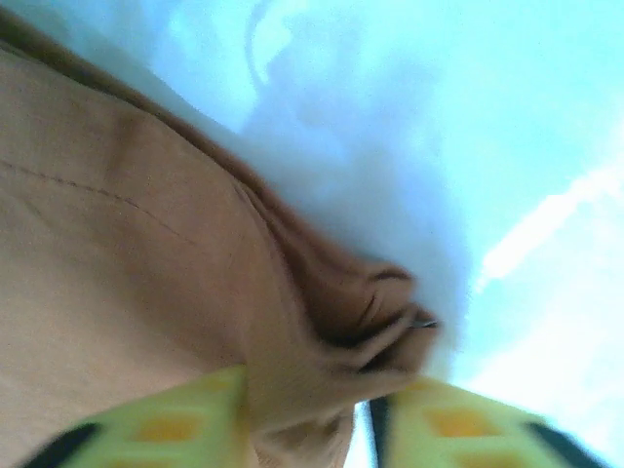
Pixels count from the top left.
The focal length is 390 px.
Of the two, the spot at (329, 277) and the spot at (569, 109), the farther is the spot at (329, 277).
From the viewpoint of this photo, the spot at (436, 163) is 78 millimetres away.
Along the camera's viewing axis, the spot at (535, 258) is 84 millimetres out.
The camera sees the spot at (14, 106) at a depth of 82 millimetres.
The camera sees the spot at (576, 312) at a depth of 88 millimetres.
